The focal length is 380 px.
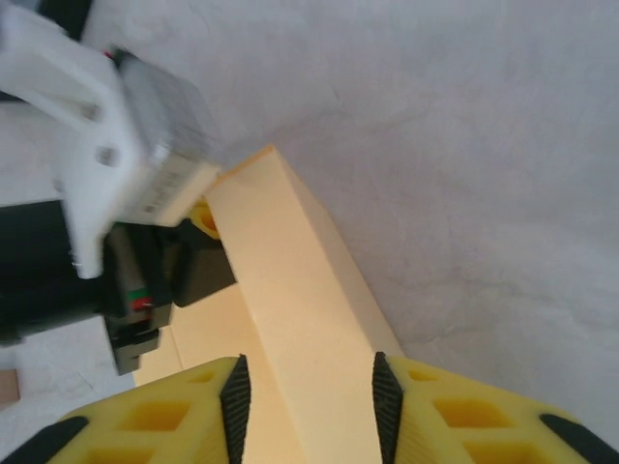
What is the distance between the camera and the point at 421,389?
2.77 inches

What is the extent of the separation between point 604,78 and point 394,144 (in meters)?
0.123

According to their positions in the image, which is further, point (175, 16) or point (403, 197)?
point (175, 16)

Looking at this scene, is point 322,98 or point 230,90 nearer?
point 322,98

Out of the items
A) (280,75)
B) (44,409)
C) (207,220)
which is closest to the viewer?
(207,220)

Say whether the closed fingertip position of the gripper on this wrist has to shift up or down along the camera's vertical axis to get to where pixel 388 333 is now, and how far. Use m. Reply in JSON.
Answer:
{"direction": "down", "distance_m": 0.020}

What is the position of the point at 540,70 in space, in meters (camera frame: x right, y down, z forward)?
(0.145, -0.101, 0.232)

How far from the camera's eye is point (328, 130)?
279 mm

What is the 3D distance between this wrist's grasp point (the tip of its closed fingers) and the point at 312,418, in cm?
5.5

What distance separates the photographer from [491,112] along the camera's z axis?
0.780 feet

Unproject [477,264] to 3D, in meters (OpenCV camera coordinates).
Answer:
(0.102, 0.018, 0.224)

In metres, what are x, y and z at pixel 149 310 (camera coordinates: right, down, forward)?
(-0.060, 0.030, 0.146)

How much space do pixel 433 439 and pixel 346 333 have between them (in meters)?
0.086

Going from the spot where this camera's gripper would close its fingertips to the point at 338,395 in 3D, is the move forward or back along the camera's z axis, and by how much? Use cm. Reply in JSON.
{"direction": "forward", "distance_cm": 4.4}

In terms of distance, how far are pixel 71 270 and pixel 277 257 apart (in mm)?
82

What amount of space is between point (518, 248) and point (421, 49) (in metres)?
0.151

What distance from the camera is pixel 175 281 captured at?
0.191 m

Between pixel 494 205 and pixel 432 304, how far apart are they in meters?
0.070

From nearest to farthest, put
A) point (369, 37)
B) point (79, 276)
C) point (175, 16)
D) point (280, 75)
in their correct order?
1. point (79, 276)
2. point (369, 37)
3. point (280, 75)
4. point (175, 16)

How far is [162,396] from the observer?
69mm

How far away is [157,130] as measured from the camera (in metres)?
0.110

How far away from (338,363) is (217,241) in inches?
3.10

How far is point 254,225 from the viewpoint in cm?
16.6

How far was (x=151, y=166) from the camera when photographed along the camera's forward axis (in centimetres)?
11.2

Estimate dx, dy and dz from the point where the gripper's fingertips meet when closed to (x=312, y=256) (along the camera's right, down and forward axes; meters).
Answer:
(0.002, -0.026, 0.060)

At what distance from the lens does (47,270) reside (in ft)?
0.476

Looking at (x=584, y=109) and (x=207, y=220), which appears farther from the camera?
(x=584, y=109)
